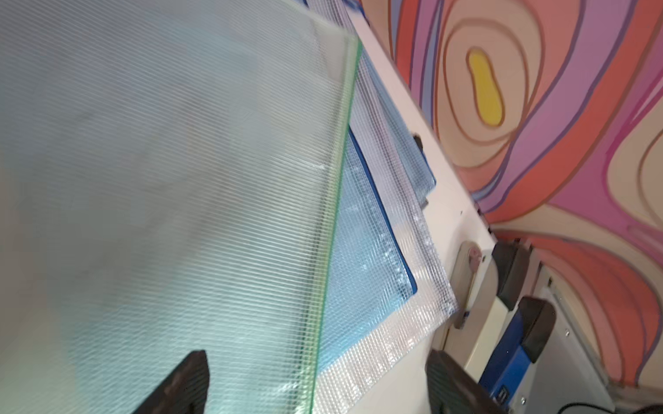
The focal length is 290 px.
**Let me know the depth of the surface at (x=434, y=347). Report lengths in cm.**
Its depth is about 29.3 cm.

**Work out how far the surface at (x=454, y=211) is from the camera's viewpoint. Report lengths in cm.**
The camera is 36.0 cm from the surface at (x=454, y=211).

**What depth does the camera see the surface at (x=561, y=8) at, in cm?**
The surface at (x=561, y=8) sits about 29.4 cm away.

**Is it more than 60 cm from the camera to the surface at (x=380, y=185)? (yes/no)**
no

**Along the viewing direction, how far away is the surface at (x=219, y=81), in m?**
Around 0.213 m.

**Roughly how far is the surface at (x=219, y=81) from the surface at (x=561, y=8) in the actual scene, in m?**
0.328 m or so.

